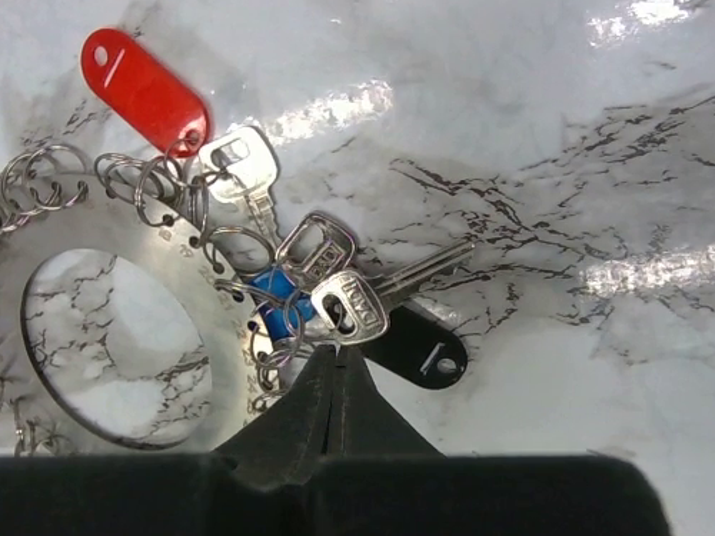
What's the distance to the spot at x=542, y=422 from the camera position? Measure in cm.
around 18.1 cm

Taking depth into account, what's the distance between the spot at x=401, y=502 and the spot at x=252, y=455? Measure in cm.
around 5.1 cm

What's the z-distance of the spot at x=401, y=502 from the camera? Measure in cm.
around 3.2 cm

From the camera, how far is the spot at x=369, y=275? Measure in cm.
around 18.0 cm

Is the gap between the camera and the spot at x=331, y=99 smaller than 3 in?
no

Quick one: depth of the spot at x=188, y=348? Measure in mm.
around 210 mm

